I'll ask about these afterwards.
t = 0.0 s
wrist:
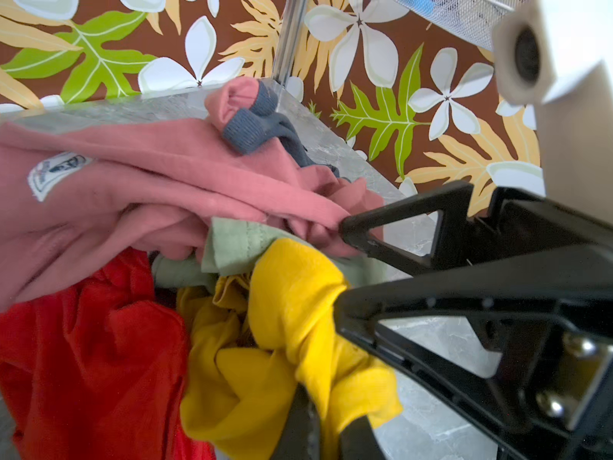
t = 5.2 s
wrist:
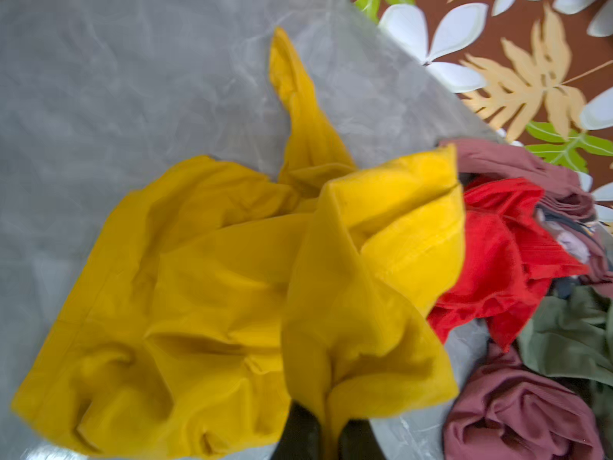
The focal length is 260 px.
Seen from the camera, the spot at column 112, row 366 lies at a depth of 7.8 in.
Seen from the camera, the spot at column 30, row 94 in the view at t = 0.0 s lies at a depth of 15.1 in.
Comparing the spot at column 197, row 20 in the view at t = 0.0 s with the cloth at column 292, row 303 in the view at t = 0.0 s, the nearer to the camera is the cloth at column 292, row 303 in the view at t = 0.0 s.
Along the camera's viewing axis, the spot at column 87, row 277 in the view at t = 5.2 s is 8.1 in out.
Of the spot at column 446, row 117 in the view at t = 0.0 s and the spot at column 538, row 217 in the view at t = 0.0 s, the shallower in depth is the spot at column 538, row 217 in the view at t = 0.0 s.
